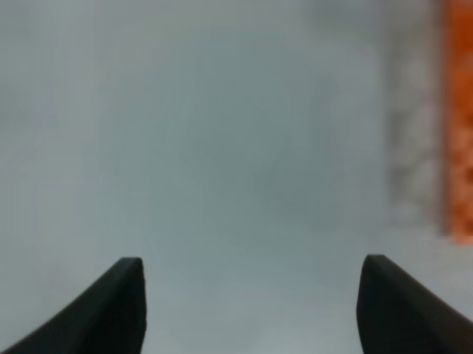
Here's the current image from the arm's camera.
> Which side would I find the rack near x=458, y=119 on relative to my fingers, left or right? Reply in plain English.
To reach the rack near x=458, y=119, the hand has to go right.
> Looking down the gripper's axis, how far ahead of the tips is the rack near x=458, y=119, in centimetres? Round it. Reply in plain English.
For the fingertips to be even with the rack near x=458, y=119, the arm must advance 18 cm.
